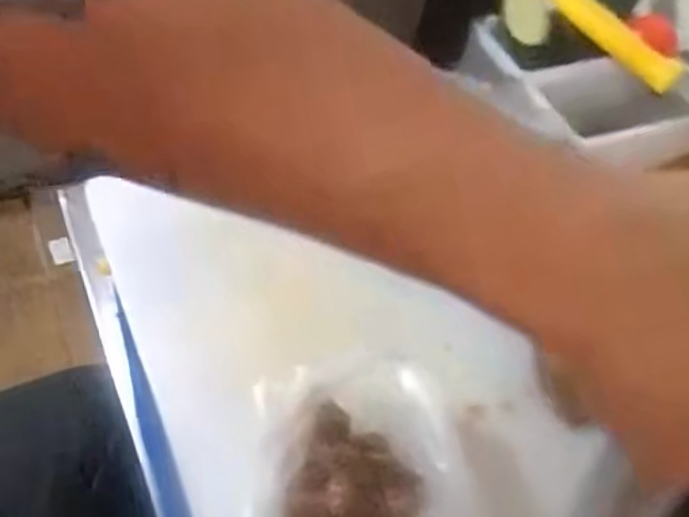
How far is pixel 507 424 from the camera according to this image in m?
0.539

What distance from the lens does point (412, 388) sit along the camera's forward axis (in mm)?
472

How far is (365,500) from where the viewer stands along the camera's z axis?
1.485 feet

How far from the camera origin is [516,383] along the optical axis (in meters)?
0.547

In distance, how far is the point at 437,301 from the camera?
21.06 inches

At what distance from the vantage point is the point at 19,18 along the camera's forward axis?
21.8 centimetres

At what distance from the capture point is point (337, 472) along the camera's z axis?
0.457 meters

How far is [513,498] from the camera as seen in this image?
52.2 cm
